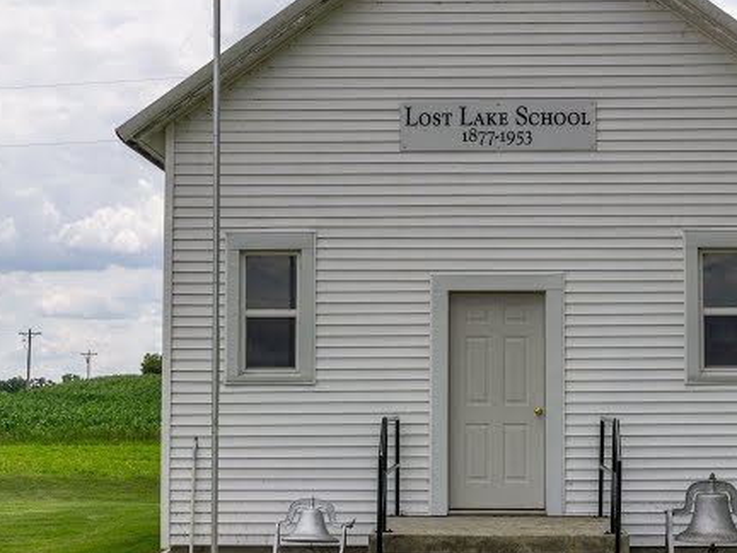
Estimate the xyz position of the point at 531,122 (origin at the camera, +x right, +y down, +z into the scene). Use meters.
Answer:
(1.58, -1.50, 14.98)

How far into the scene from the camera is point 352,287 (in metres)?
15.0

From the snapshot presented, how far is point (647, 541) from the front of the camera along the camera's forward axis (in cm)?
1469

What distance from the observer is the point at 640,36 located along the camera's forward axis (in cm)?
1500

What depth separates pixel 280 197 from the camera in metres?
15.1

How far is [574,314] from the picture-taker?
14847 millimetres

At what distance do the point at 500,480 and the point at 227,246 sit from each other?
11.4 feet

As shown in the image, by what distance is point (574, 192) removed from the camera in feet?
48.9

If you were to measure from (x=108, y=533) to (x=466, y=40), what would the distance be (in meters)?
7.34

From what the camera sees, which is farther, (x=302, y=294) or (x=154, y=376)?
(x=154, y=376)

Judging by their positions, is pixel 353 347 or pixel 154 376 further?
pixel 154 376

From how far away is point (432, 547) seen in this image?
13.6m

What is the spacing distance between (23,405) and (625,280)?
3855cm

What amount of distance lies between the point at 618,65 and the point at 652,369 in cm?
297

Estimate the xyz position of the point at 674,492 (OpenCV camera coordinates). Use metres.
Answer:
(2.94, 2.07, 14.68)

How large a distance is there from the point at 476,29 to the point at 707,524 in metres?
5.24

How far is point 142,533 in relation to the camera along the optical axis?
17.5 m

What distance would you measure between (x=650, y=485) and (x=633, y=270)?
208cm

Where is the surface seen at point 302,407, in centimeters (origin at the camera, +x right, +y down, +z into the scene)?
(-63, 126, 1491)

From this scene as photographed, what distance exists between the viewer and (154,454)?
3723 centimetres
